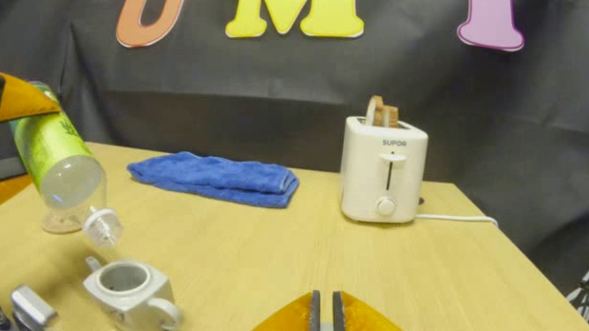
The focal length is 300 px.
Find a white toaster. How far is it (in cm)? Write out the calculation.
Pixel: (381, 150)
Edges: (341, 166), (422, 176)
Apparent span = √((422 - 341)² + (176 - 166)²) = 82 px
True span ≈ 13.0 cm
Distance = focal length · true span / apparent span = 300 · 13.0 / 82 = 47.6 cm
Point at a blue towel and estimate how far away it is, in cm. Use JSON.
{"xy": [255, 184], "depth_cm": 53.3}
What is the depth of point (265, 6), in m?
0.64
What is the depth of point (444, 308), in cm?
26.7
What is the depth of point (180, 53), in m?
0.69
